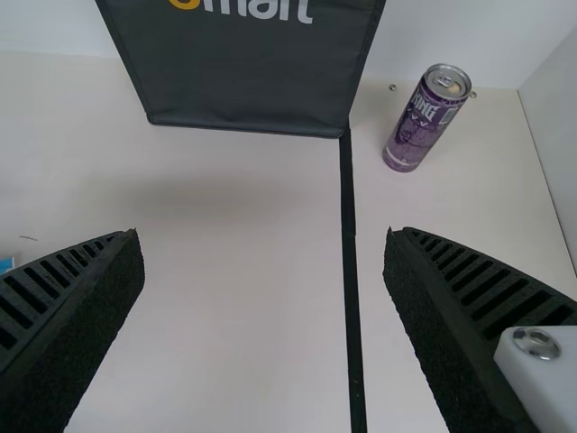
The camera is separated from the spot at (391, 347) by 16.4 inches.
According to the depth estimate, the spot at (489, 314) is 2.9 inches from the camera.
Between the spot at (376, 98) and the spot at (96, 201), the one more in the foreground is the spot at (96, 201).
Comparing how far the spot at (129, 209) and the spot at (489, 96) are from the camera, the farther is the spot at (489, 96).
